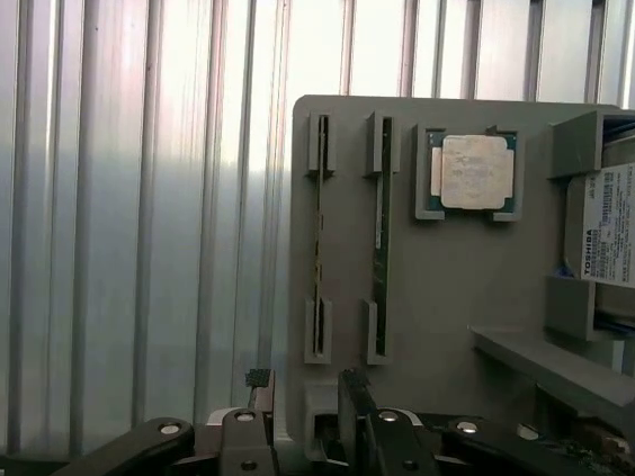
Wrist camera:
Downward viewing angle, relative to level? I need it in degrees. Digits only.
85

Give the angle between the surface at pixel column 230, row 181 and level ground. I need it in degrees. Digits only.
0

